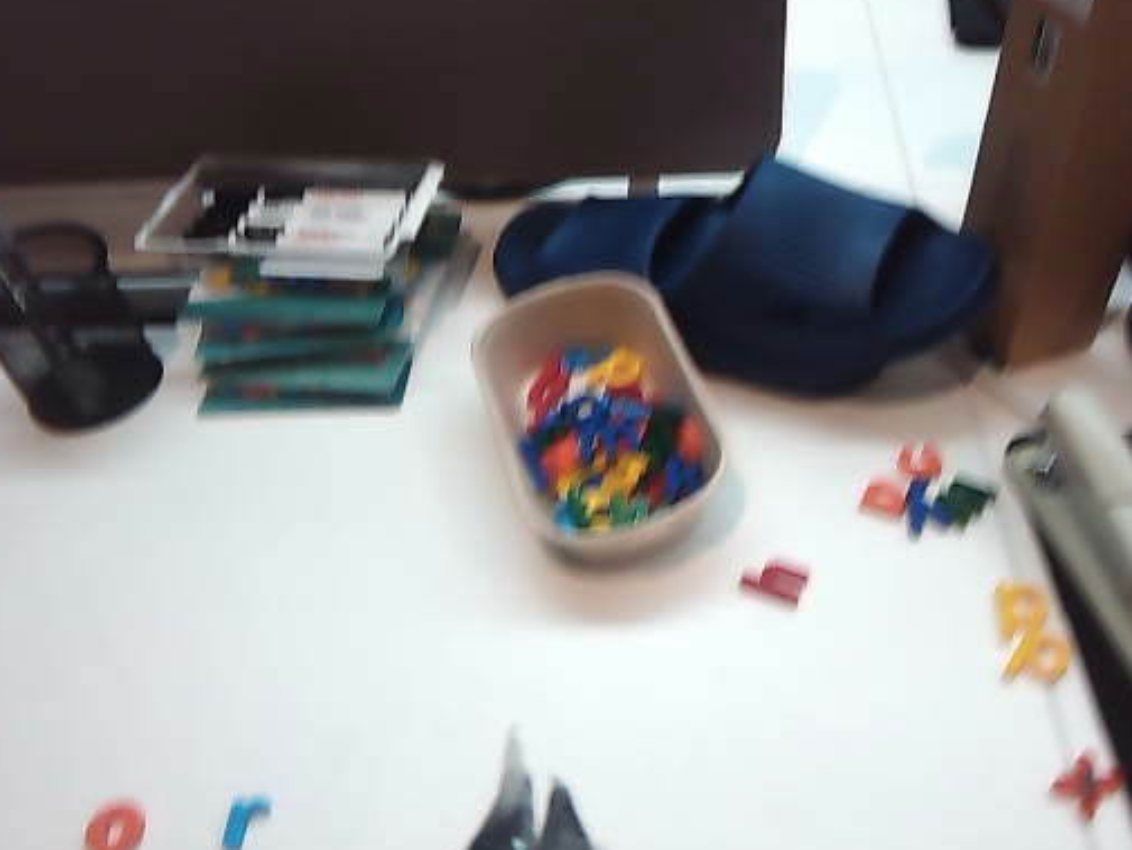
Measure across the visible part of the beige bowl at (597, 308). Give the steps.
Real size ≈ 11.5 cm
Edge pixels: (499, 451), (699, 384)
Size in pixels = sqrt((699 - 499)^2 + (451 - 384)^2) = 211 px
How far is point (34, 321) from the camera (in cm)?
59.5
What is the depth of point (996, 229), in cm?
58.7
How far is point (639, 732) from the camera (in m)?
0.47
